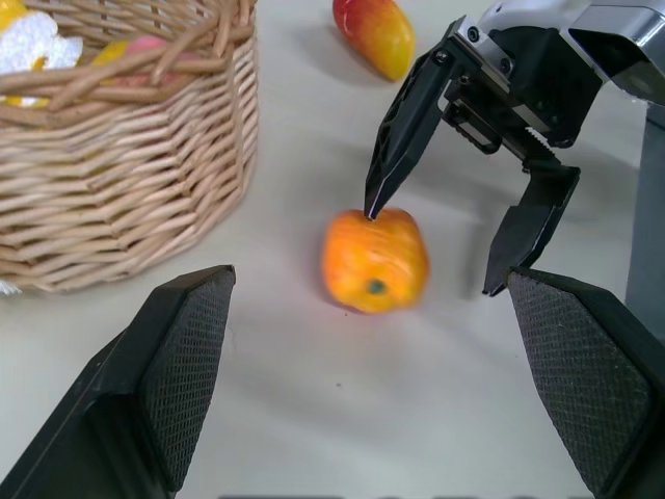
Of pixel (x=356, y=89) and pixel (x=122, y=248), the one in front from the camera's view is pixel (x=122, y=248).
Along the camera's viewing axis, pixel (x=333, y=76) is 33.1 cm out.
Pixel (x=201, y=255) is at a depth of 21.1 cm.
Seen from the camera, pixel (x=405, y=465) lies at a depth of 16.0 cm.
Between pixel (x=141, y=356) and pixel (x=388, y=158), the nearer to the camera turns out to be pixel (x=141, y=356).
